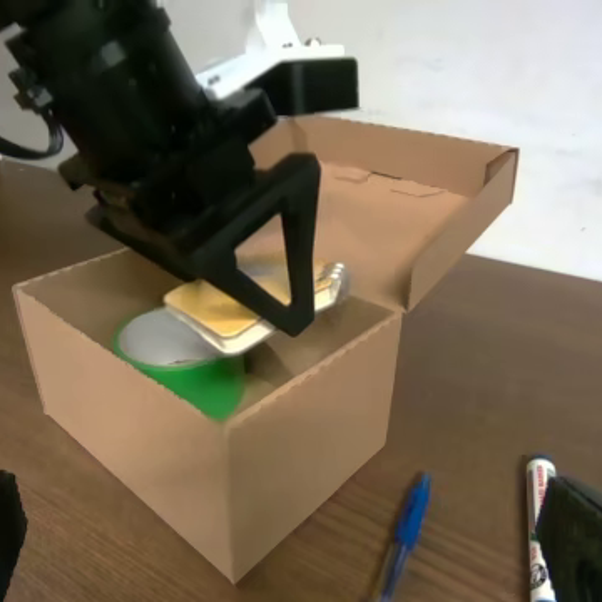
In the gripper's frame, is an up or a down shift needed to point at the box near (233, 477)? Down
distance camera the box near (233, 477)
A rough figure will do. 0.23m
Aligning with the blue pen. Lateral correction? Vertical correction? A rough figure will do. Right by 0.07m, down by 0.16m
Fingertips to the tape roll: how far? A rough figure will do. 0.25m
